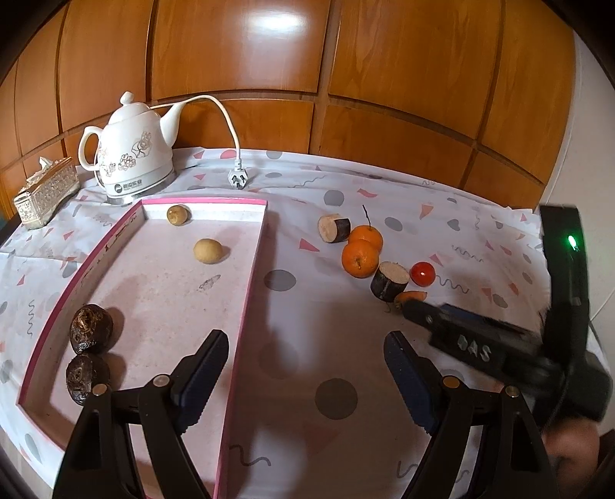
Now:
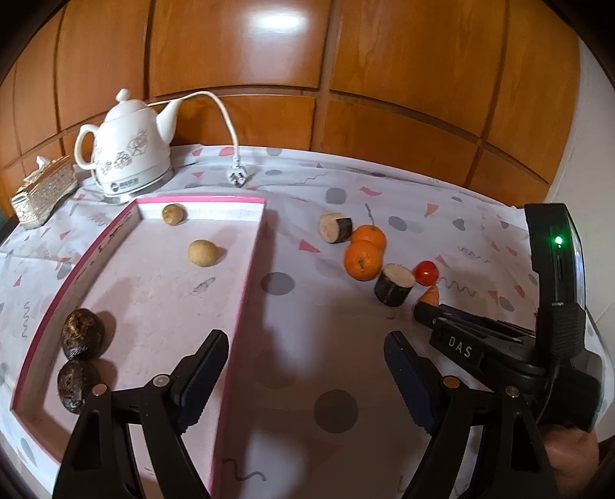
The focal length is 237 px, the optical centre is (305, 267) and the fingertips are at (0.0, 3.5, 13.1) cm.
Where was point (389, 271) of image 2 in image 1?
[385, 268]
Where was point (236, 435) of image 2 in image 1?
[244, 423]
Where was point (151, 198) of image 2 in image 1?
[155, 199]
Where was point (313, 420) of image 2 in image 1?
[315, 407]
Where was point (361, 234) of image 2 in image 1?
[359, 234]
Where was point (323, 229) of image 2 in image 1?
[322, 229]
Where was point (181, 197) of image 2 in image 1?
[184, 198]
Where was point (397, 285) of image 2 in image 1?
[392, 281]
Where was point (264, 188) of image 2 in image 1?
[265, 190]
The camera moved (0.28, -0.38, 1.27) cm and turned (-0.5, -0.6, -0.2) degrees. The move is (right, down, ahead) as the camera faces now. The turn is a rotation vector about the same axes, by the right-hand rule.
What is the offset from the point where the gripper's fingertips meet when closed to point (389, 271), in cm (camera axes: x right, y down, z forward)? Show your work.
Match in image 1: (385, 268)
Lens distortion: small
Without the rotation = (385, 268) rotated by (0.5, 0.6, 0.2) degrees = (388, 266)
Shift in y = 266 − 271 = -5 px, too small to triangulate
Depth ≈ 21.1 cm
Right of the camera ≈ 7.9 cm
Down from the camera ≈ 0.3 cm
From the fingertips = (right, down, depth) − fingertips = (7.9, 0.3, 21.1) − (0.0, 3.5, 13.1) = (7.9, -3.2, 8.0) cm
Between the fingers? no
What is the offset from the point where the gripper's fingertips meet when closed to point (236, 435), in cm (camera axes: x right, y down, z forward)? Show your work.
Match in image 1: (244, 423)
Lens distortion: too large to triangulate
Depth ≈ 11.4 cm
Right of the camera ≈ -4.2 cm
Down from the camera ≈ 10.4 cm
From the fingertips = (right, down, depth) − fingertips = (-4.2, 10.4, 11.4) − (0.0, 3.5, 13.1) = (-4.2, 6.9, -1.7) cm
Between the fingers? no
